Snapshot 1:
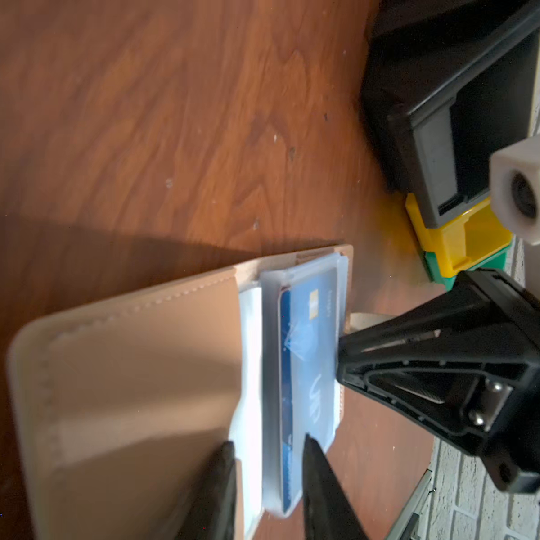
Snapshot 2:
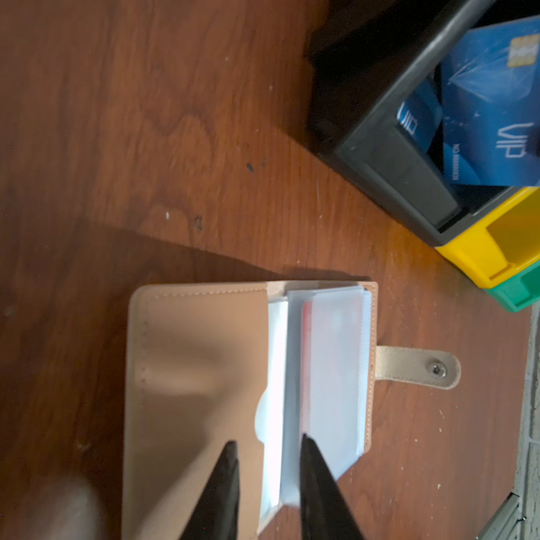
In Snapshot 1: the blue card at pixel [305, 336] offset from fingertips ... Right by 2 cm, then up by 1 cm, then forward by 4 cm
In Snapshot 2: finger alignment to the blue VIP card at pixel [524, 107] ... Right by 13 cm, then up by 9 cm
